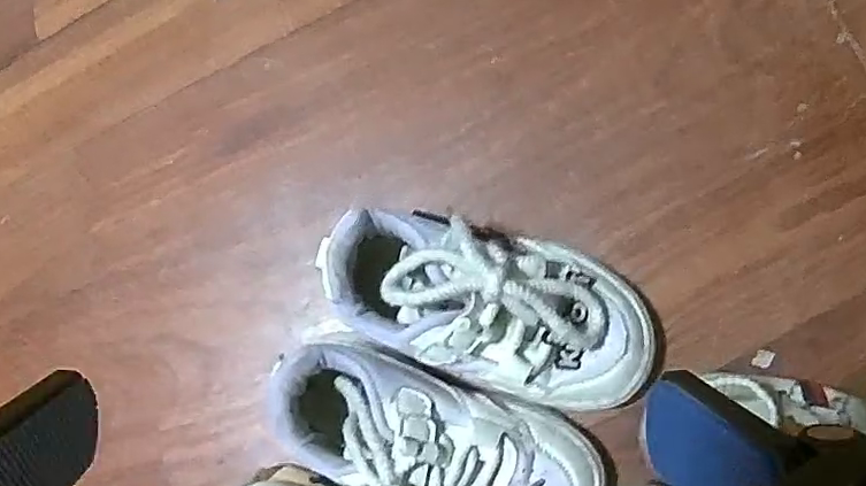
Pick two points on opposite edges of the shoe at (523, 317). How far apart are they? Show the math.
Real size ≈ 16.9 cm
Edges: (320, 248), (654, 362)
Size in the image = sqrt((654 - 320)^2 + (362 - 248)^2) = 353 px
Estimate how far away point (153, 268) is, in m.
0.510
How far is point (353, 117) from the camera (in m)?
0.496
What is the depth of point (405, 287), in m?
0.386
